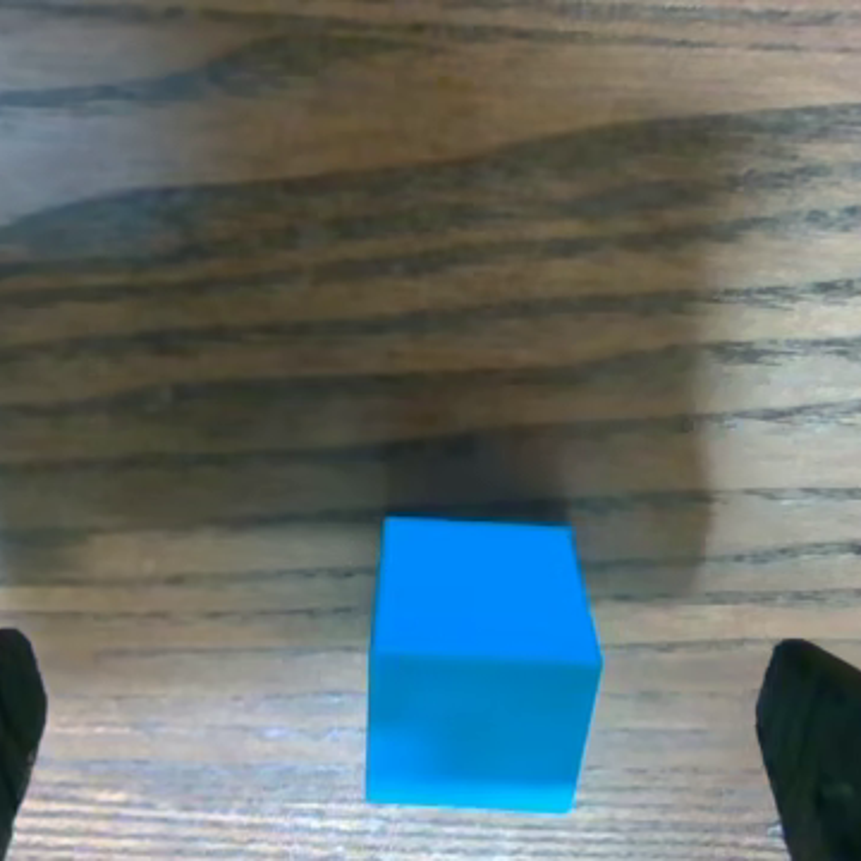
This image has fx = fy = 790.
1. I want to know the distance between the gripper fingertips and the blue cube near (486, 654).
18 mm in a straight line.
